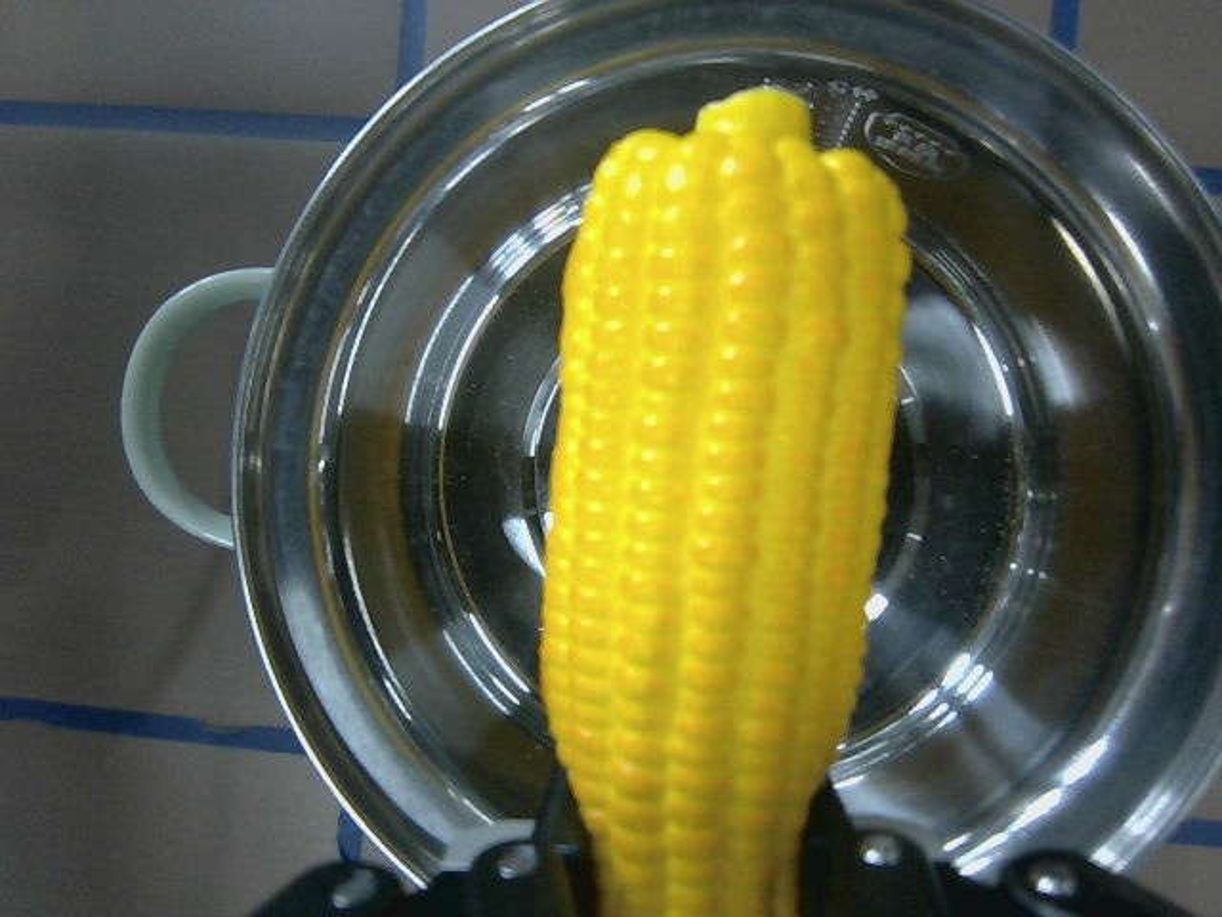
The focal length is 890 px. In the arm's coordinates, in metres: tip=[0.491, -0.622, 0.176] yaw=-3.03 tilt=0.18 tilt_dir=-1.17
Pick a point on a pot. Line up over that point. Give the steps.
Pot: pixel (388, 438)
Spot straight below the gripper: (680, 780)
Offset right in the picture ≈ -0.079 m
Offset up in the picture ≈ 0.072 m
Picture right, in the arm's axes = (cos(yaw), sin(yaw)) = (cos(-3.03), sin(-3.03)) = (-0.994, -0.111)
Picture up, in the arm's axes = (-sin(yaw), cos(yaw)) = (0.111, -0.994)
Move = offset right × picture right + offset up × picture up = -0.079 × (-0.994, -0.111) + 0.072 × (0.111, -0.994) = (0.087, -0.063) m
Target = tip + move = (0.491, -0.622) + (0.087, -0.063) = (0.578, -0.685) m
Distance to move = √(0.087² + (-0.063)²) = 0.107 m
Already lined up (within 0.02 m)? 0.107 ≥ 0.02, so no
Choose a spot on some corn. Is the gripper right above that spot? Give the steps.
Corn: pixel (736, 272)
Spot straight below the gripper: (680, 780)
Offset right in the picture ≈ 0.009 m
Offset up in the picture ≈ 0.080 m
Picture right, in the arm's axes = (cos(yaw), sin(yaw)) = (cos(-3.03), sin(-3.03)) = (-0.994, -0.111)
Picture up, in the arm's axes = (-sin(yaw), cos(yaw)) = (0.111, -0.994)
Move = offset right × picture right + offset up × picture up = 0.009 × (-0.994, -0.111) + 0.080 × (0.111, -0.994) = (0.000, -0.081) m
Target = tip + move = (0.491, -0.622) + (0.000, -0.081) = (0.491, -0.703) m
Distance to move = √(0.000² + (-0.081)²) = 0.081 m
Lined up (within 0.02 m)? 0.081 ≥ 0.02, so no
